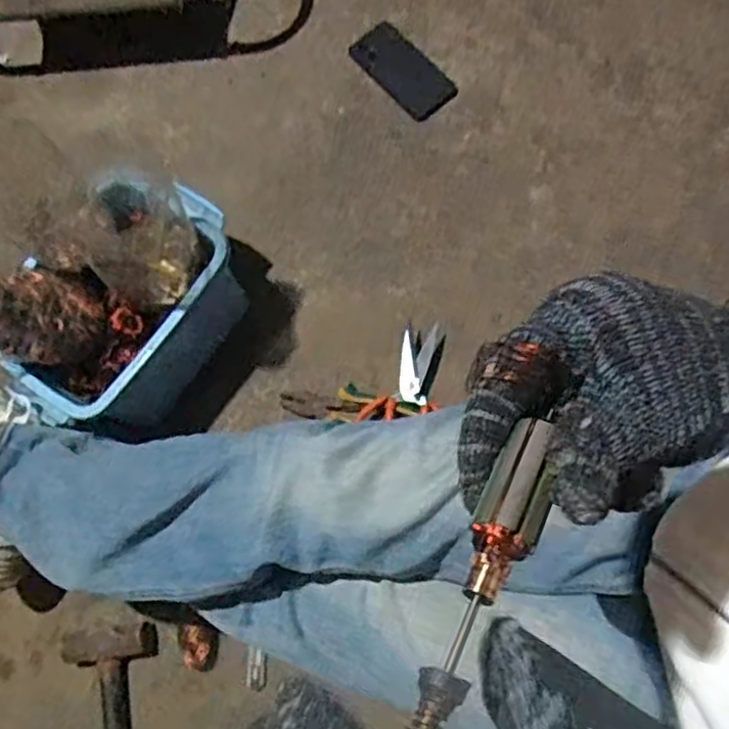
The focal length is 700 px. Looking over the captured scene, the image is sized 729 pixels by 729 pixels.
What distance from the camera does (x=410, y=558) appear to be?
1.822 feet

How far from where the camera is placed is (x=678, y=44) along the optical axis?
3.168 ft

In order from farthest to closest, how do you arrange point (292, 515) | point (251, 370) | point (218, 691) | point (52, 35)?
point (52, 35) → point (251, 370) → point (218, 691) → point (292, 515)

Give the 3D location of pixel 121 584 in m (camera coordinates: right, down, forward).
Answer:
(-0.231, 0.211, 0.669)

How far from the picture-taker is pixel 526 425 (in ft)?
0.74

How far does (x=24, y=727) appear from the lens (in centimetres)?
81.8

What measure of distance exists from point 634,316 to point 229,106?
0.89m

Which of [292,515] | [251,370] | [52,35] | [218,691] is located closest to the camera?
[292,515]

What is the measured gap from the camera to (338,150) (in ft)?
3.17

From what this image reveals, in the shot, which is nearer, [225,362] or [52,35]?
[225,362]

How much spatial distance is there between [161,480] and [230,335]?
0.964 ft

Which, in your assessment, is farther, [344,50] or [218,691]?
[344,50]

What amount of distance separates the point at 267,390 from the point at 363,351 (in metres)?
0.13

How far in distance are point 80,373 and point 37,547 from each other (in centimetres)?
20.4

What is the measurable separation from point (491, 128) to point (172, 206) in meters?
0.43

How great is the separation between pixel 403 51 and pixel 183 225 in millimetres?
426

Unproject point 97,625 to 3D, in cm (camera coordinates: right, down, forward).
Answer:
(-31.1, 30.6, 81.6)

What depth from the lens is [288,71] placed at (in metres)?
1.02

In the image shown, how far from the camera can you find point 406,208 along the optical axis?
3.081ft

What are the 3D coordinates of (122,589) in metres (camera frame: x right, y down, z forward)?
(-0.231, 0.217, 0.670)

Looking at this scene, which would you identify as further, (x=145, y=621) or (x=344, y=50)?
(x=344, y=50)

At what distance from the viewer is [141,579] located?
2.147 ft

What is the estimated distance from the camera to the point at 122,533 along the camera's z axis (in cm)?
65.3
